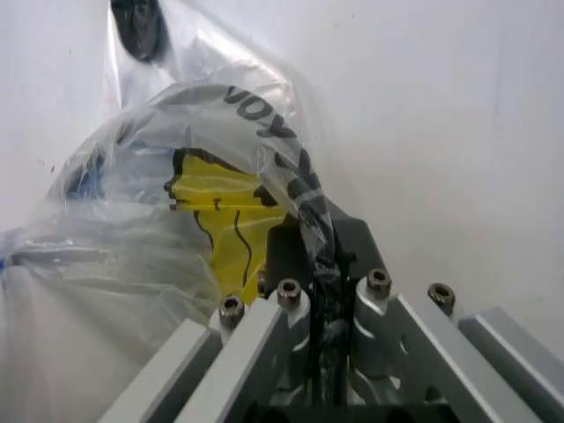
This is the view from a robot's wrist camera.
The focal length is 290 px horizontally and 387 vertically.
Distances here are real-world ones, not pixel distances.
Measured point to point, the spot at pixel (384,214) and the spot at pixel (235,201) are 29 centimeters apart.
The estimated depth of the spot at pixel (560,299) from the camera is 38 centimeters.
The difference in camera distance, the spot at pixel (384,214) minus the spot at pixel (147,218), is 22 centimeters.
From the viewpoint of this photo, the spot at pixel (91,32) is 37 centimeters away.
The camera sees the spot at pixel (235,201) at a depth of 14 centimeters.
The distance between the camera and the spot at pixel (323,54) comes out to 33 centimeters.
In camera coordinates, the spot at pixel (271,165) has a depth of 12 centimeters.
